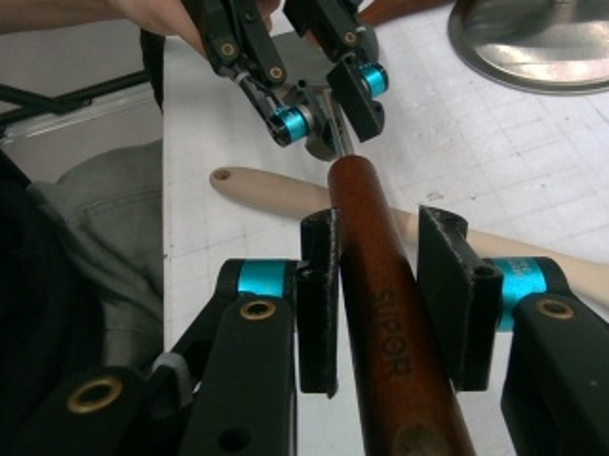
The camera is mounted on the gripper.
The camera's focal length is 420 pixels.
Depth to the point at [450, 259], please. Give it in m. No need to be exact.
Approx. 0.08 metres.

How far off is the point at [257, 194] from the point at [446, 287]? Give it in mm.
Approx. 173 millimetres.

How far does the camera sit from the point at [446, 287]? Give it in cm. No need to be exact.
Approx. 8 centimetres.

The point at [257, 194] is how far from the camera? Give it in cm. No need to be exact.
Approx. 24 centimetres.

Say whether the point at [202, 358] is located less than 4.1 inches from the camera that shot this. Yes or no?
Yes.

